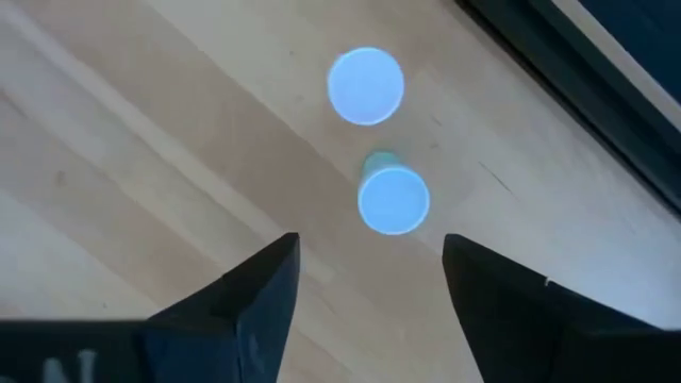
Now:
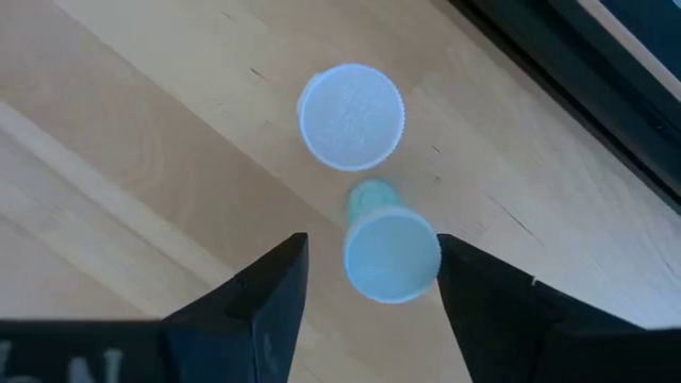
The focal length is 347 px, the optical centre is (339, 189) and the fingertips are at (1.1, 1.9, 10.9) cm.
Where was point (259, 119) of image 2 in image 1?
[294, 93]
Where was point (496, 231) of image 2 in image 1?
[481, 188]
